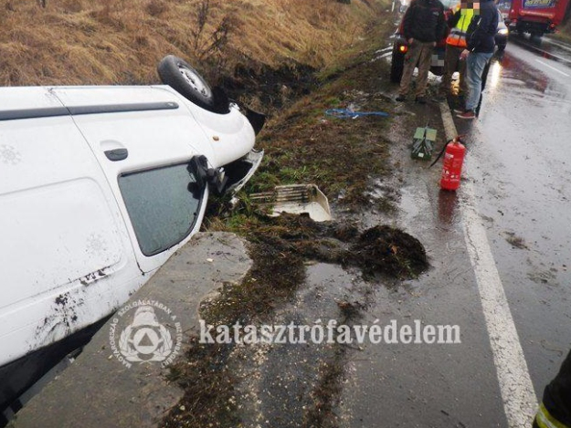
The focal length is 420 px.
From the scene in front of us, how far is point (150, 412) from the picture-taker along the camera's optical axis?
6.05ft

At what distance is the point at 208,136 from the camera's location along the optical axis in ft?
10.8

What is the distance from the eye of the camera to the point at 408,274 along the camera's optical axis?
3218 mm

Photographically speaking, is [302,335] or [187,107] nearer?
[302,335]

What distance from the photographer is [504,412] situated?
222 cm

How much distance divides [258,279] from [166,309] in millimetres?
664

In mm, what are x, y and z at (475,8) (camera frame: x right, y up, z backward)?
(3171, 3431, -7091)

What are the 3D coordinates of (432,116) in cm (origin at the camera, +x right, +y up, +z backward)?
(254, 169, -733)

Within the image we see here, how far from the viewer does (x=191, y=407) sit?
75.4 inches

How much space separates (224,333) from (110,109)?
1520 millimetres

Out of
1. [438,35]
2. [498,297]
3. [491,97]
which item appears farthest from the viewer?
[491,97]

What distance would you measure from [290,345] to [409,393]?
2.22 feet

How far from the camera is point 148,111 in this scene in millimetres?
2856

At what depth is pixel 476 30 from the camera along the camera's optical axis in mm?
7012

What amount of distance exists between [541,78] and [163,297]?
41.2ft

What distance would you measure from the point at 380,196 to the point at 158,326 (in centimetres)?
294

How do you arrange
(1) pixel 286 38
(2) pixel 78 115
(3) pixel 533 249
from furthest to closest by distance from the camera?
(1) pixel 286 38 → (3) pixel 533 249 → (2) pixel 78 115

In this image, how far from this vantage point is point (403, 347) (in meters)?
2.57

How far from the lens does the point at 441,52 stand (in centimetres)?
831

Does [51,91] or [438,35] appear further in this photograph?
[438,35]

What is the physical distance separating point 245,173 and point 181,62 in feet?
3.82

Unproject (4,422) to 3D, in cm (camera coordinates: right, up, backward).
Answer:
(-126, -94, -189)

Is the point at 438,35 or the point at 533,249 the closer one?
the point at 533,249
